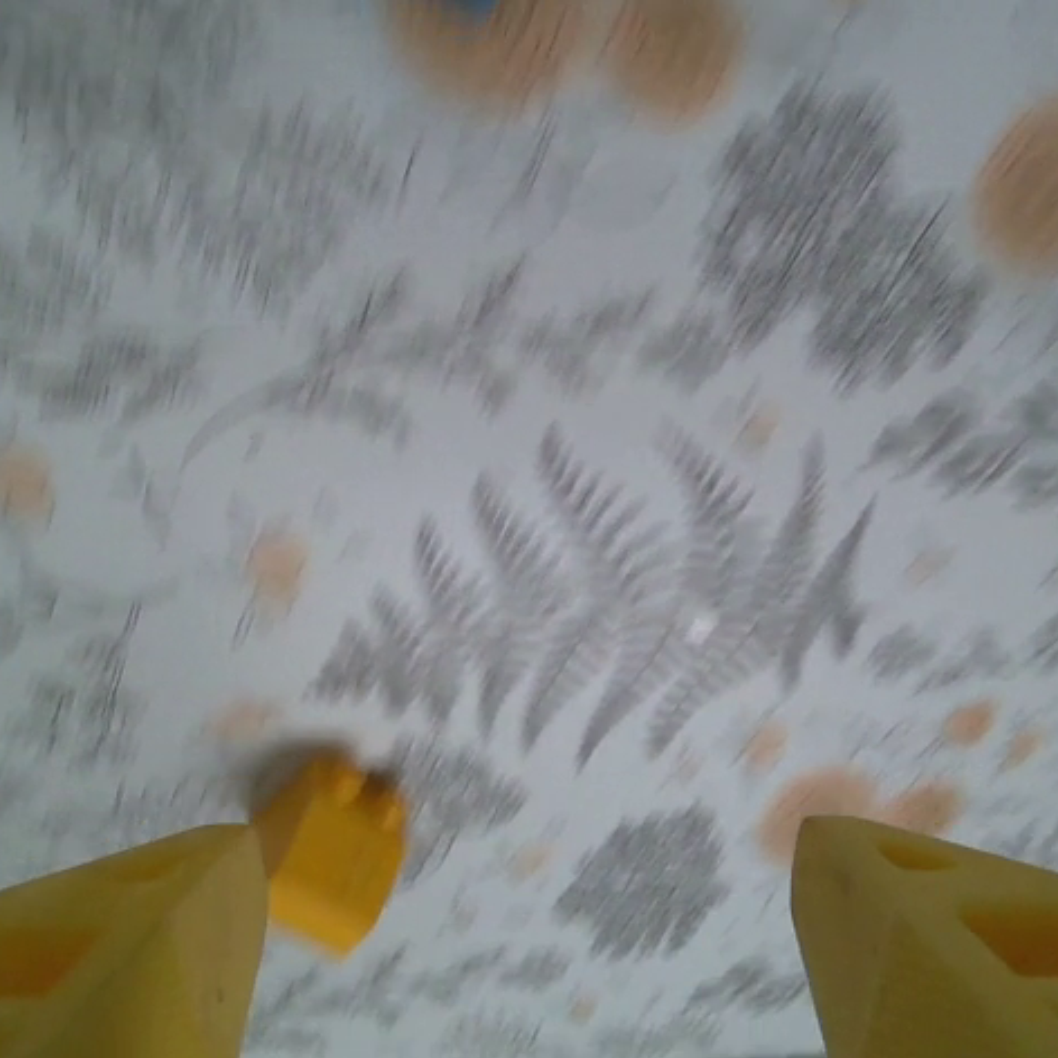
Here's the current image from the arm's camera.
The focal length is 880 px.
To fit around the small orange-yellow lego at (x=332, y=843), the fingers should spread 42 mm.
